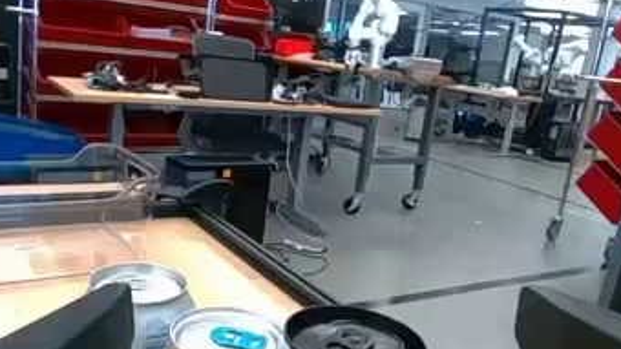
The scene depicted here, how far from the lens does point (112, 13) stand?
400.9cm

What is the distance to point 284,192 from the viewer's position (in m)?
3.933

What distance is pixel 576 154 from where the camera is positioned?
14.605 ft

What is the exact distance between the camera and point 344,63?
12.810 feet

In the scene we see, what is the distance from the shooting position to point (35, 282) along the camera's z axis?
554 millimetres

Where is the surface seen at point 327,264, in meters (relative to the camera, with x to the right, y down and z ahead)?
(0.082, 0.461, 3.044)

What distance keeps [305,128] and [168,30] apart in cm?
131.9

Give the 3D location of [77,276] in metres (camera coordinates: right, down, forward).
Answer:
(-0.238, 0.104, 0.582)

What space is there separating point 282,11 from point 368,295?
282.2 cm

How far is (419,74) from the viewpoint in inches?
155.67

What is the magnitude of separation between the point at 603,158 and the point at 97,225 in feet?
10.150

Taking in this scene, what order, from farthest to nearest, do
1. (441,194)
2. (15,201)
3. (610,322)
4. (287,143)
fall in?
(441,194) → (287,143) → (15,201) → (610,322)

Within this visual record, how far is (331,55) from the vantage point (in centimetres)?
404.6

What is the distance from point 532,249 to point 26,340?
12.826ft

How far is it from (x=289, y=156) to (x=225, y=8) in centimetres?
145.7

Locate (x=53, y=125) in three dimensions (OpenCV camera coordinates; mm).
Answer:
(-1664, -319, 3725)

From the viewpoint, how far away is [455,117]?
6.092 m

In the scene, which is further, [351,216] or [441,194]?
[441,194]

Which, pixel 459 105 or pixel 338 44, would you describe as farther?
pixel 459 105

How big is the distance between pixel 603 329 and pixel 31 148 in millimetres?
3458

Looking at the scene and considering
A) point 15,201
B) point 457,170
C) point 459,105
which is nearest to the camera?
point 15,201

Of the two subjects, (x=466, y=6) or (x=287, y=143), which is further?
(x=466, y=6)

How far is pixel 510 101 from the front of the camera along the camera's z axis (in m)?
5.064
